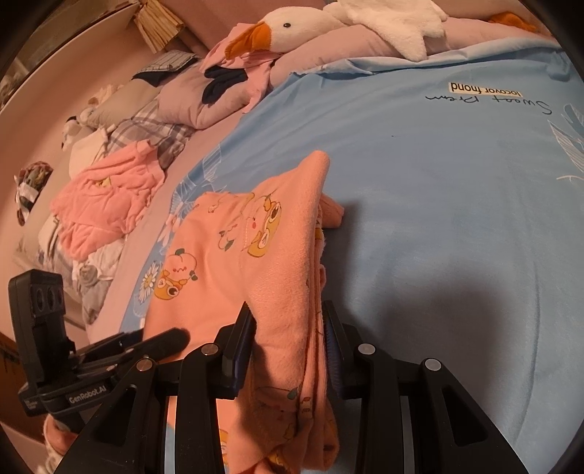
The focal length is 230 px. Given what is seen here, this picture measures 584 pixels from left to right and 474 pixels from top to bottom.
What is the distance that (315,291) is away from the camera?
0.319ft

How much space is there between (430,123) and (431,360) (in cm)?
20.4

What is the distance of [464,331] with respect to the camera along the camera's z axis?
84mm

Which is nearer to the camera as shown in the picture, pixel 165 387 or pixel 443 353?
pixel 165 387

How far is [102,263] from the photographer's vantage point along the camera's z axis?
0.45 meters

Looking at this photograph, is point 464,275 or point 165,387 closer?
point 165,387

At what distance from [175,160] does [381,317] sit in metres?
0.76

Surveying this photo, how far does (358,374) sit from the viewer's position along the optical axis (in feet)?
0.22

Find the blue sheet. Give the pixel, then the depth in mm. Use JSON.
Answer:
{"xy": [438, 182], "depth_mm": 130}

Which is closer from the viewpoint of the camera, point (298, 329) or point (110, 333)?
point (298, 329)

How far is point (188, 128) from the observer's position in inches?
26.69

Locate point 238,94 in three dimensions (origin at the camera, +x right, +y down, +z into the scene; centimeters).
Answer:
(-14.2, -41.3, 47.8)

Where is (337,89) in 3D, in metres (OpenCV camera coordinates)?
(0.072, -0.254, 0.283)

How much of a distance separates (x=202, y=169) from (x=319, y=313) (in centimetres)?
36.6

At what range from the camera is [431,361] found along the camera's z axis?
6.3 cm

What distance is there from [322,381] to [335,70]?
0.42m

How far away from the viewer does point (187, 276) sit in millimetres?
171

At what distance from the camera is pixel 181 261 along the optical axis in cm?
17.8

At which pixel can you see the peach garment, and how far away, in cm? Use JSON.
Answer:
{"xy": [256, 263], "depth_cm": 10.4}
